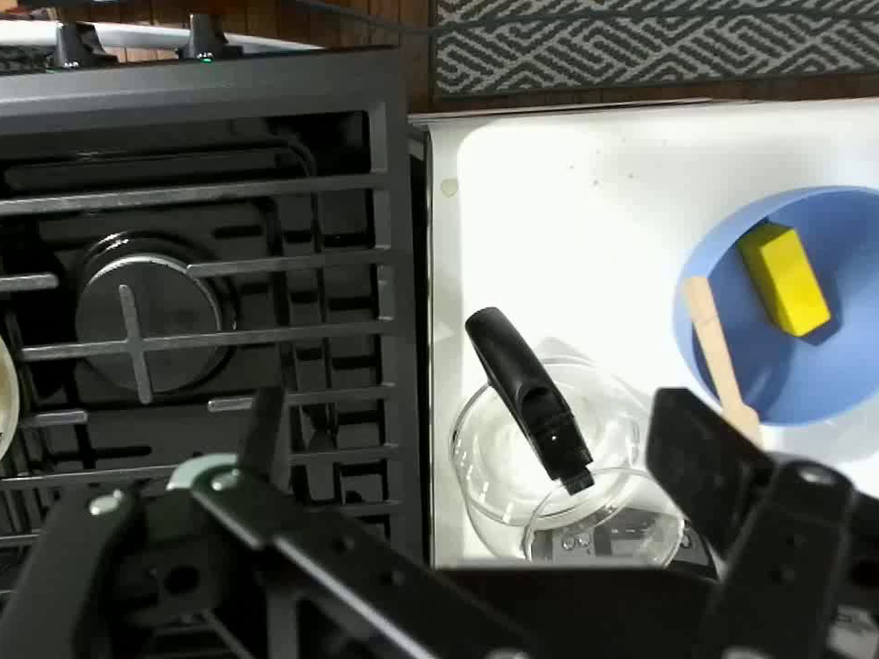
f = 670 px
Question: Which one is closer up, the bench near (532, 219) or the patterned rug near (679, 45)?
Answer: the bench

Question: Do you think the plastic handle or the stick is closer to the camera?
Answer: the plastic handle

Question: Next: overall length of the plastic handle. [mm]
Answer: ~132 millimeters

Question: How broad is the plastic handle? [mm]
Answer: ~30 millimeters

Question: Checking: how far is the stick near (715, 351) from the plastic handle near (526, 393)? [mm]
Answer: ~158 millimeters

